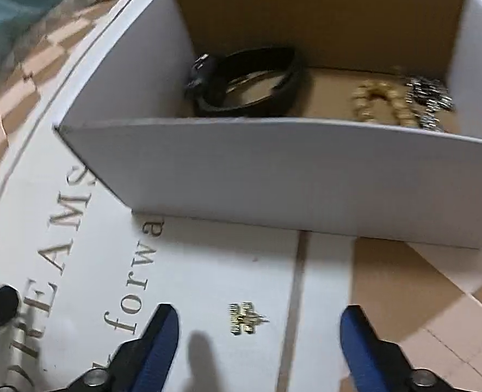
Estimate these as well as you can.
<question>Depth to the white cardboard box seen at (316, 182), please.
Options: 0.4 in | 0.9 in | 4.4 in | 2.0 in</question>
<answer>4.4 in</answer>
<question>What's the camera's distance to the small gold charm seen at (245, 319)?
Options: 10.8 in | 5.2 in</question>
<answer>5.2 in</answer>
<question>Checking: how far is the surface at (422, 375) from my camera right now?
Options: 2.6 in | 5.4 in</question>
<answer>2.6 in</answer>
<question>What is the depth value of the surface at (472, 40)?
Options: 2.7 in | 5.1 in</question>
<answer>5.1 in</answer>
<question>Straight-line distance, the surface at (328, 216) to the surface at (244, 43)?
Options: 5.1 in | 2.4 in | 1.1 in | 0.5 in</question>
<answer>5.1 in</answer>
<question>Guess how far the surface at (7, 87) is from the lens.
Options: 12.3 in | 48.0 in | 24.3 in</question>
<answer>12.3 in</answer>
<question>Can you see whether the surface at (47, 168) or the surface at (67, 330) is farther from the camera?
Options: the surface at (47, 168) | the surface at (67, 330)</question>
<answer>the surface at (47, 168)</answer>
